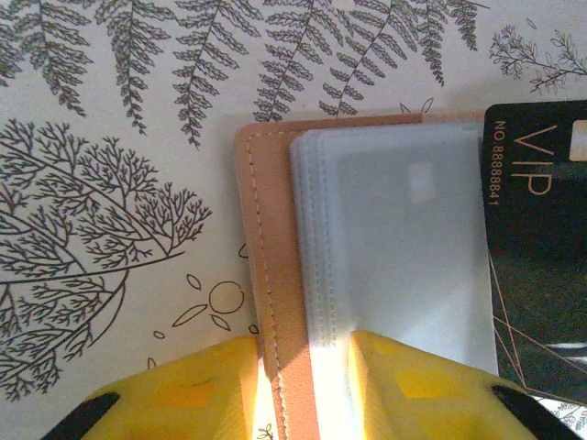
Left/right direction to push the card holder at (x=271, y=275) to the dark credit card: right.
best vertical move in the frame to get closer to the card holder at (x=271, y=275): up
